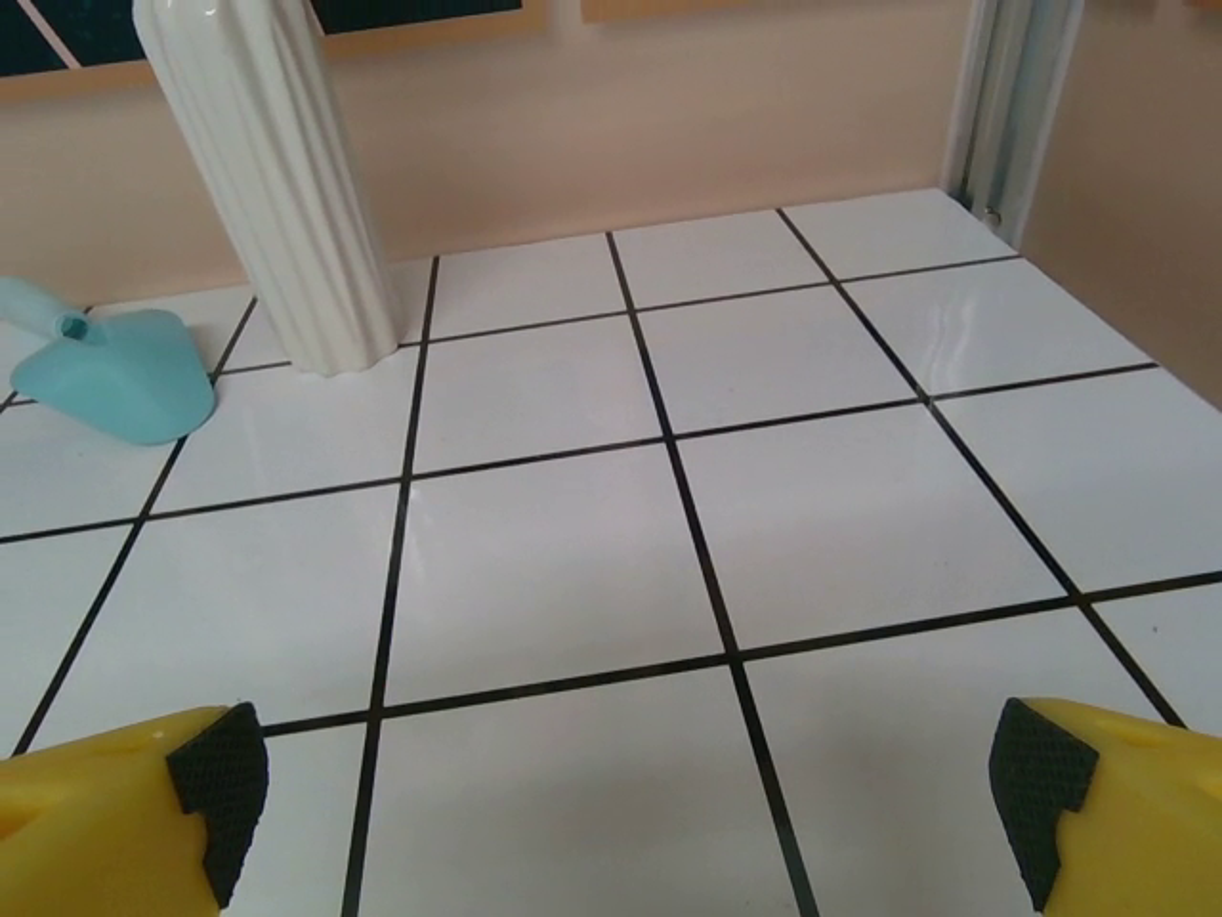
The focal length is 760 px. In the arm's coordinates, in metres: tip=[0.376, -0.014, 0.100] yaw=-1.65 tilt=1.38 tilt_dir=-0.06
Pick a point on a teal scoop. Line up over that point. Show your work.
Teal scoop: at (115, 373)
Going straight down, the gripper lands: below the picture
Offset right in the picture ≈ -0.224 m
Offset up in the picture ≈ 0.227 m
Picture right, in the arm's axes = (cos(yaw), sin(yaw)) = (cos(-1.65), sin(-1.65)) = (-0.079, -0.997)
Picture up, in the arm's axes = (-sin(yaw), cos(yaw)) = (0.997, -0.079)
Move = offset right × picture right + offset up × picture up = -0.224 × (-0.079, -0.997) + 0.227 × (0.997, -0.079) = (0.244, 0.205) m
Target = tip + move = (0.376, -0.014) + (0.244, 0.205) = (0.620, 0.191) m
Length of the move = √(0.244² + 0.205²) = 0.319 m
Lined up before moving (within 0.02 m)? 0.319 ≥ 0.02, so no
